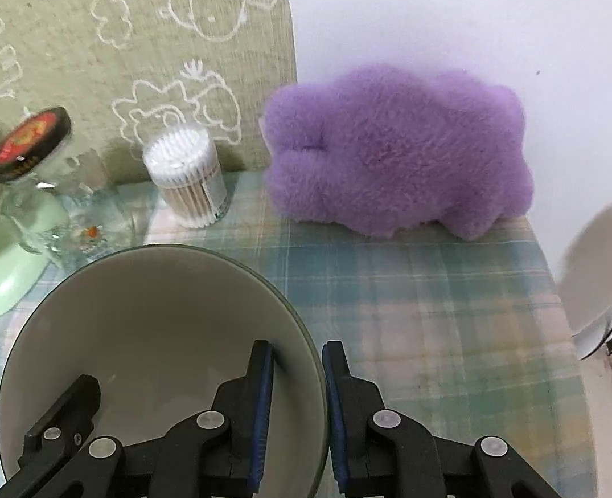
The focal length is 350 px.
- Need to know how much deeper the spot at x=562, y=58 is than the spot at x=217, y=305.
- roughly 92 millimeters
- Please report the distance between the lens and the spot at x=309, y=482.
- roughly 80 millimeters
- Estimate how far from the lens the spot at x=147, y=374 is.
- roughly 143 millimeters
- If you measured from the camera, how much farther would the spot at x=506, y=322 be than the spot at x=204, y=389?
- roughly 78 millimeters
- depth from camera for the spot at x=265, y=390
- roughly 91 millimeters
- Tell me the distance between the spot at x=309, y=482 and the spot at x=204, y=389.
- roughly 81 millimeters
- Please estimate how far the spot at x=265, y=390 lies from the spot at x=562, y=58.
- roughly 358 millimeters
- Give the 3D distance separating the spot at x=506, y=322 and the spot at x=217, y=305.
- roughly 206 millimeters
